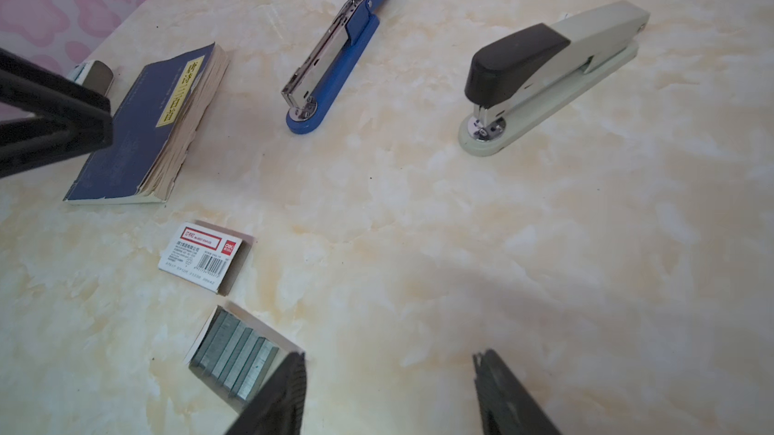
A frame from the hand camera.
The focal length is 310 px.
(1) Does a push to the right in the image carry the dark blue book toward or away from the stapler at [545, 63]? Format: JSON
Solution: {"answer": "toward"}
(2) If pixels are streamed from the bottom row upward, does the dark blue book arrive before the stapler? Format: JSON
Solution: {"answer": "yes"}
(3) The stapler would fall on which page of a book spread, left or right, if the image is printed mirrored? Format: JSON
Solution: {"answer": "left"}
(4) If the gripper shifted slightly left, as seen from its camera, would its distance to the dark blue book become smaller or larger? Format: JSON
Solution: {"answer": "smaller"}
(5) Pulled directly away from the camera, would the stapler lead the way ahead of the dark blue book? Format: JSON
Solution: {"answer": "no"}
